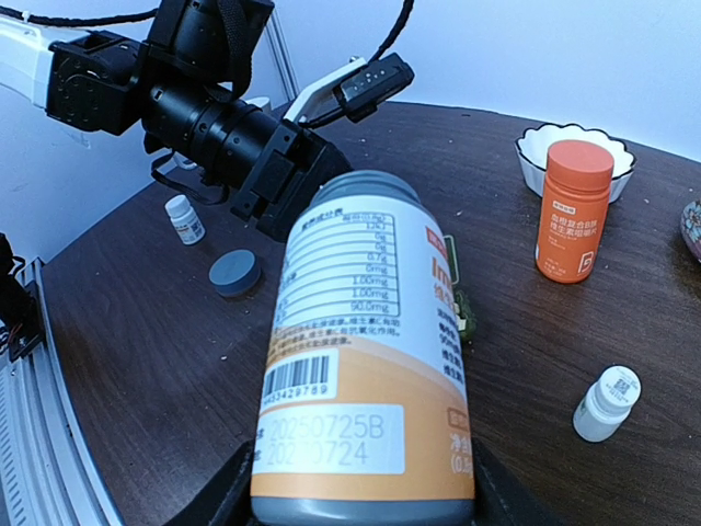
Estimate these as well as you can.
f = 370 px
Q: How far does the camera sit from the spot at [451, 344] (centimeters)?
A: 8.3 centimeters
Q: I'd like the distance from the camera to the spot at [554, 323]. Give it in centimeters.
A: 25.2 centimeters
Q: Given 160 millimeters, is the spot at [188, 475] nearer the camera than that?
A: No
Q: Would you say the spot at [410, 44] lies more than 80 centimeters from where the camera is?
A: No
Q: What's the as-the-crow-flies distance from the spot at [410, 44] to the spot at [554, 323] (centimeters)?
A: 57.3 centimeters
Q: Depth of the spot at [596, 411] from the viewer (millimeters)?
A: 164 millimeters
